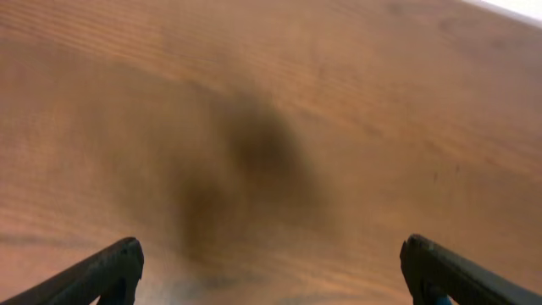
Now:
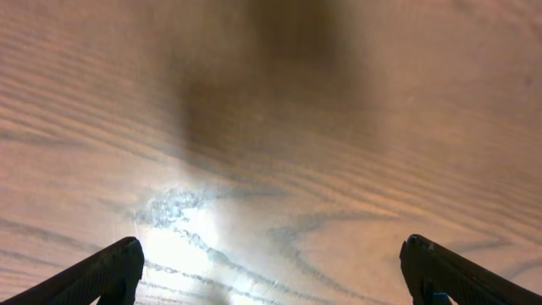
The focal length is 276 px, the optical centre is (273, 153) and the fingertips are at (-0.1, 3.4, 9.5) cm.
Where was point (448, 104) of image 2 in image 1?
[383, 196]
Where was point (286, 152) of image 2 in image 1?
[263, 241]
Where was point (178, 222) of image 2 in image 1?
out of view
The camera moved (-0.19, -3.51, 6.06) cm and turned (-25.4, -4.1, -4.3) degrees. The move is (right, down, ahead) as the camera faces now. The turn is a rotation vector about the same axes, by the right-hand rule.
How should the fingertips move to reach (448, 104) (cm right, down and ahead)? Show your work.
In image 1: (383, 196)
Lens distortion: small
Without the rotation = (383, 196) rotated by (25.4, 4.1, 4.3) degrees = (411, 80)
Shift in x = 411 − 448 = -37 px
Pixels from centre = 411 − 273 = 138 px
Depth = (focal length × move right − pixels from centre × move ahead) ÷ shift = (276 × (-0.19) − 138 × 6.06) ÷ (-37) = (-52.44 − 836.28) ÷ (-37) = -888.72 ÷ (-37) = 24.0 cm
Right of the camera ≈ 15.4 cm
Down from the camera ≈ -4.3 cm
From the fingertips = (right, down, depth) − fingertips = (15.4, -4.3, 24.0) − (-0.1, 3.4, 9.5) = (15.5, -7.7, 14.5) cm
Is that point where the fingertips would close? no
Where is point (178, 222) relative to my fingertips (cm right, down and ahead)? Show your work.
In image 1: out of view, so can't triangulate
Estimated depth ≈ 20.2 cm
Right of the camera = (x − centre x) × depth ÷ focal length = (178 − 273) × 20.2 ÷ 276 = -7.0 cm
Down from the camera = (y − centre y) × depth ÷ focal length = (222 − 153) × 20.2 ÷ 276 = 5.0 cm
From the fingertips = (right, down, depth) − fingertips = (-7.0, 5.0, 20.2) − (-0.1, 3.4, 9.5) = (-6.9, 1.6, 10.7) cm
Is that point where the fingertips would close? no
